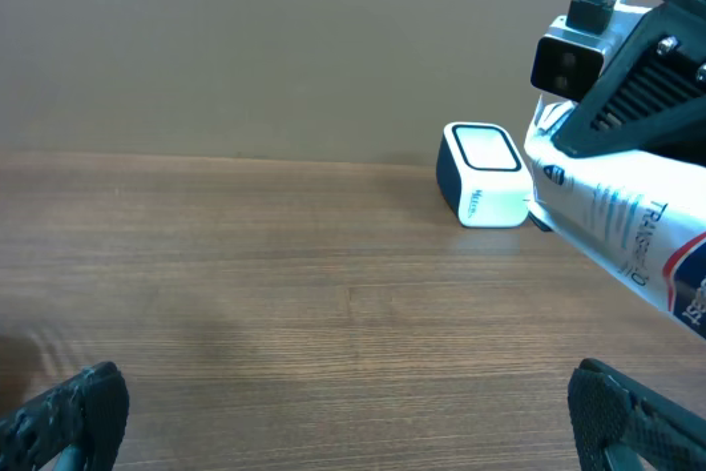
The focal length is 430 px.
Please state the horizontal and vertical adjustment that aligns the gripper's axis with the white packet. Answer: 4.3 inches right, 0.5 inches up
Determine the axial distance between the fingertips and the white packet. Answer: around 2.5 inches
